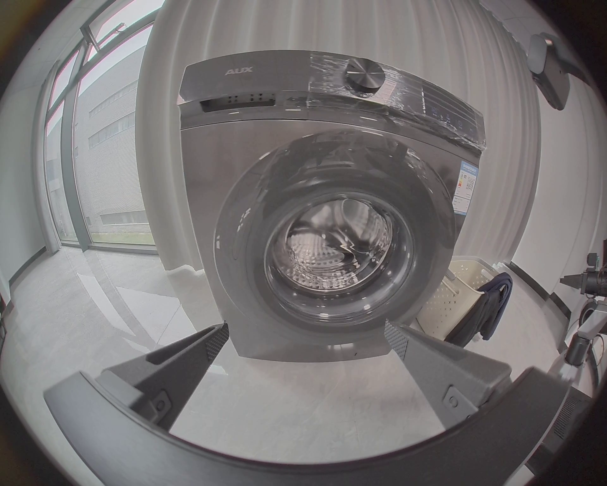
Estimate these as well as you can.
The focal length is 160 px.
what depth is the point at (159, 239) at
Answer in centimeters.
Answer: 83.2
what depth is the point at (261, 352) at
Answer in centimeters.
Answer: 50.6
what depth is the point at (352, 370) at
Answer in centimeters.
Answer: 52.2
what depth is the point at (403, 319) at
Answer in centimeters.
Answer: 36.6
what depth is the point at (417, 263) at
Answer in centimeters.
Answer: 31.4
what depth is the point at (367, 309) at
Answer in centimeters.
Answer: 38.8
